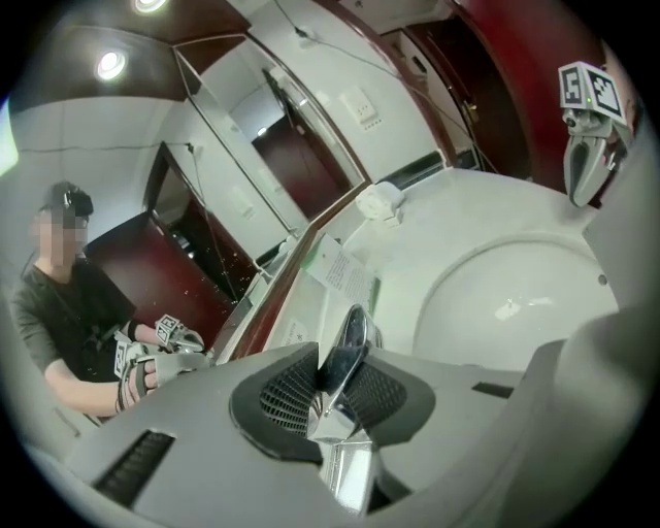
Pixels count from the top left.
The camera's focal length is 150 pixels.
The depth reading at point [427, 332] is 192 mm.
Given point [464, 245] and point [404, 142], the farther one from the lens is point [404, 142].
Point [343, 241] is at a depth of 555 mm.
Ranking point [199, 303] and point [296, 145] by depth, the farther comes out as point [199, 303].
